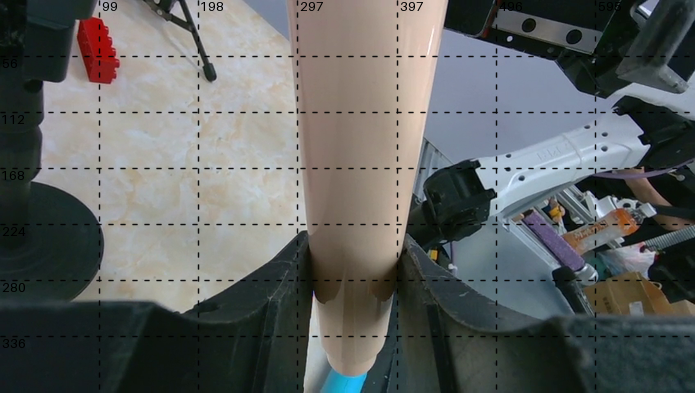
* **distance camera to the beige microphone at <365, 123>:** 0.078 m.
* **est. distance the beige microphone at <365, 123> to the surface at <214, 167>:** 0.366 m.
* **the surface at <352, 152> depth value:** 0.083 m.
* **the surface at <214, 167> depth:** 0.406 m.
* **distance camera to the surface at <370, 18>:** 0.066 m.
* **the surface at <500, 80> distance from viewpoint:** 0.669 m.
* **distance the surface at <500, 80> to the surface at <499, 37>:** 0.551 m.
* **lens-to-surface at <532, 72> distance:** 0.642 m.
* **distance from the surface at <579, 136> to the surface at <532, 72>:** 0.257 m.
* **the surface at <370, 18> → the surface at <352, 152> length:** 0.029 m.
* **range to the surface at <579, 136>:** 0.439 m.
